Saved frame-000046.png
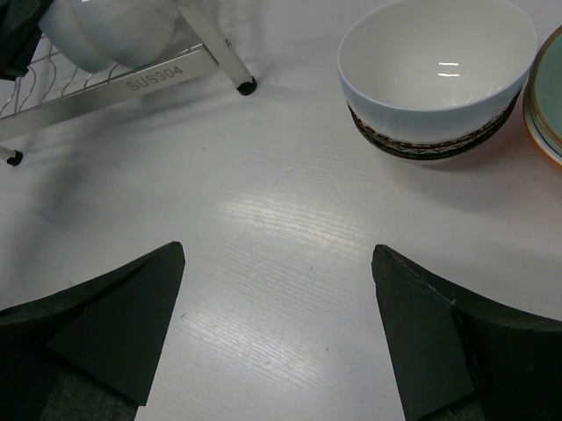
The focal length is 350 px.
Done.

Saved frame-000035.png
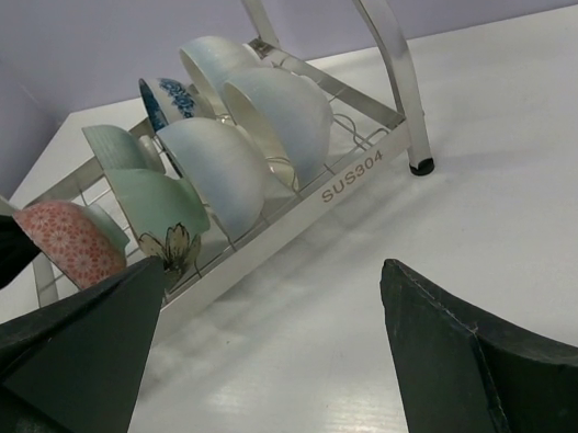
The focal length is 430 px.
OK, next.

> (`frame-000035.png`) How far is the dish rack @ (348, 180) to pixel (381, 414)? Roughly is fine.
About 7 inches
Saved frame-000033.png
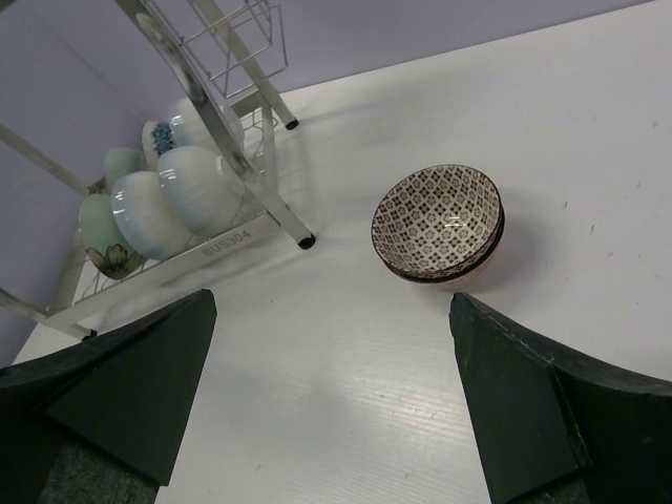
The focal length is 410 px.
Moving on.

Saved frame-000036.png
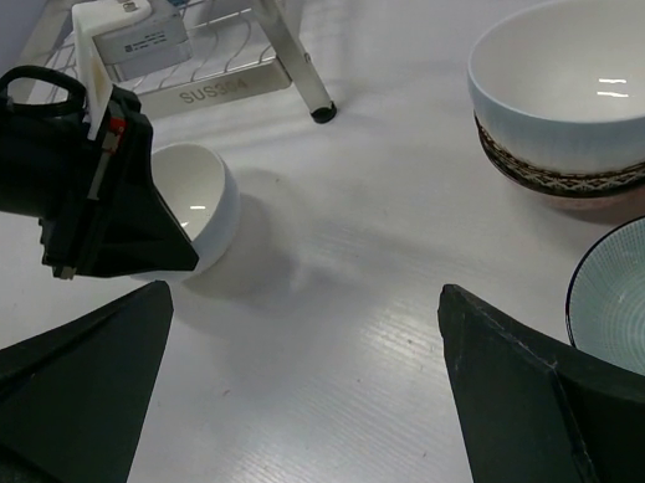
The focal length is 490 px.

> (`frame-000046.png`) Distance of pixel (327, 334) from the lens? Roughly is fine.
About 11 inches
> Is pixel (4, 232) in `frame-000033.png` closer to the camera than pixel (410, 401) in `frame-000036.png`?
No
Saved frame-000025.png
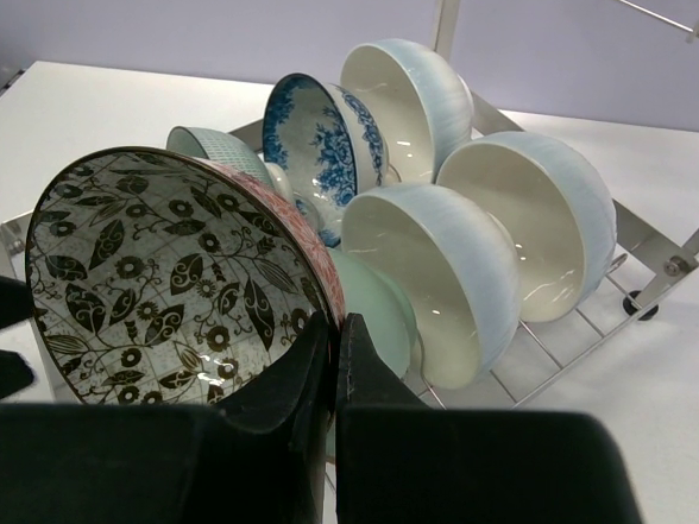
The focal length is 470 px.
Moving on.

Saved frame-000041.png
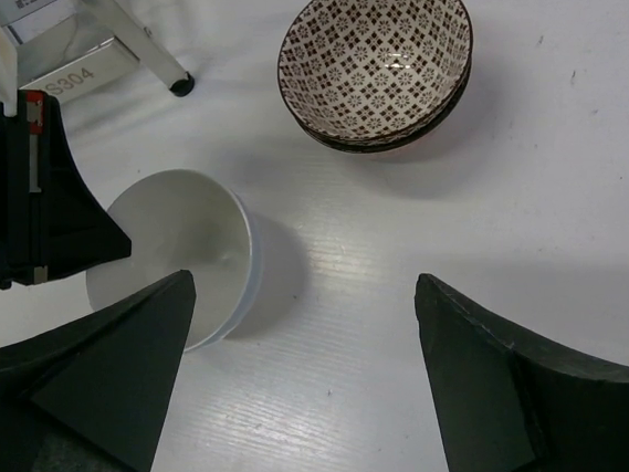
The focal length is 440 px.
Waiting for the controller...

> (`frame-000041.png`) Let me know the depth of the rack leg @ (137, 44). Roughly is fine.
About 13 inches
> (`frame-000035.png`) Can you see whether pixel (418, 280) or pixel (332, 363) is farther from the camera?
Pixel (332, 363)
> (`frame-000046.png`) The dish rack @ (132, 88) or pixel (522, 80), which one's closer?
Pixel (522, 80)
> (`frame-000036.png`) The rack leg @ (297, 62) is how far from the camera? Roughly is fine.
About 15 inches
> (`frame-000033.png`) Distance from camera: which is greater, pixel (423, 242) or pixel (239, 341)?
Pixel (239, 341)
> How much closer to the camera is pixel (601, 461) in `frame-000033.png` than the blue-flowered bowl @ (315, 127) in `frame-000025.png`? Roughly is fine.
12 inches
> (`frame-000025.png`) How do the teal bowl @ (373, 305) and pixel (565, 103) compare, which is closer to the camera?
The teal bowl @ (373, 305)
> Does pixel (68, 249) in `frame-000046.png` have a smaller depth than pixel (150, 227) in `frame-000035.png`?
No
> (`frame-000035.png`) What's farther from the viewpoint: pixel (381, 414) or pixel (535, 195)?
Pixel (535, 195)
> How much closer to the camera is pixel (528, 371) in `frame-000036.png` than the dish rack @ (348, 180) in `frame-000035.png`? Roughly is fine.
12 inches
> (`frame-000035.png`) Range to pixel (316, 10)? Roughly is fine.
About 22 inches
